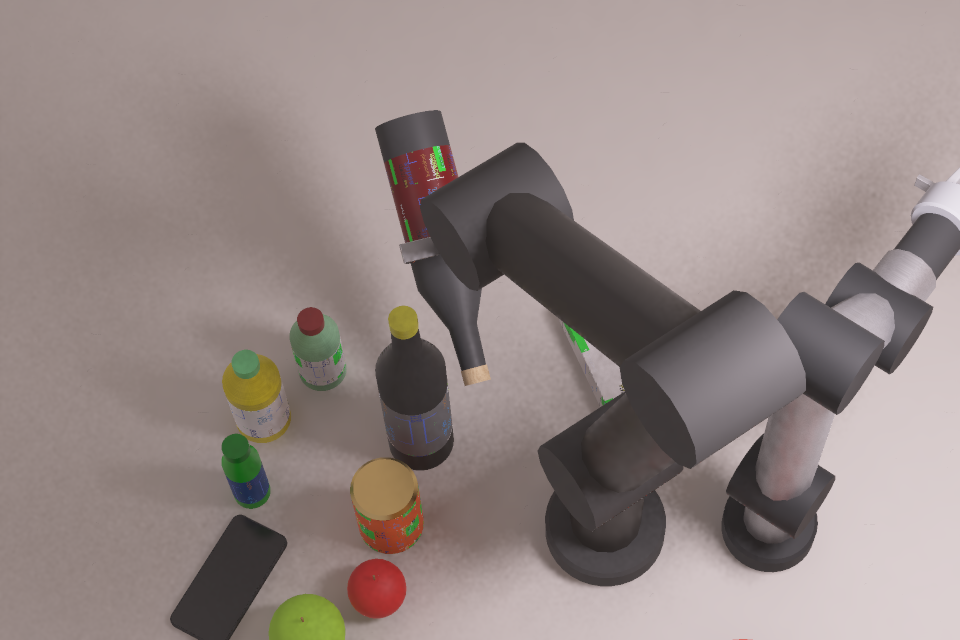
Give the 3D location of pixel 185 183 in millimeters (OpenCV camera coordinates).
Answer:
(-372, -172, 2262)

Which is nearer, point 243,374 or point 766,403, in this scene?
point 766,403

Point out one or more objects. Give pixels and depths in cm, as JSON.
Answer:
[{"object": "bottle", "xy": [256, 397], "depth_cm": 199.5}]

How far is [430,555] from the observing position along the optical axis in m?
2.016

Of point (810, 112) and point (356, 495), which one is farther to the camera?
point (810, 112)

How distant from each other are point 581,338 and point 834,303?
406mm

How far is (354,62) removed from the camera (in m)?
2.341

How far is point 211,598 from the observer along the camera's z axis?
199.2cm

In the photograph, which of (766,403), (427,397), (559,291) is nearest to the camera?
(766,403)

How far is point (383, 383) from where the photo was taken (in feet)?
6.246

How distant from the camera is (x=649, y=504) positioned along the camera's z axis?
6.559ft

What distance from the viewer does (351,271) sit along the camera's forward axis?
219.3cm

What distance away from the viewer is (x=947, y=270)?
2166 mm

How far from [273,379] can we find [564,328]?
361mm

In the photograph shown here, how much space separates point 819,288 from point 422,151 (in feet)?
1.764

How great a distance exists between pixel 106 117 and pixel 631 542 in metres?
0.890

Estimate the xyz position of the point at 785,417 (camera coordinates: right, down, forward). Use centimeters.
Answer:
(29.1, 9.3, 170.7)

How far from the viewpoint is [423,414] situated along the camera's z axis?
6.351 feet
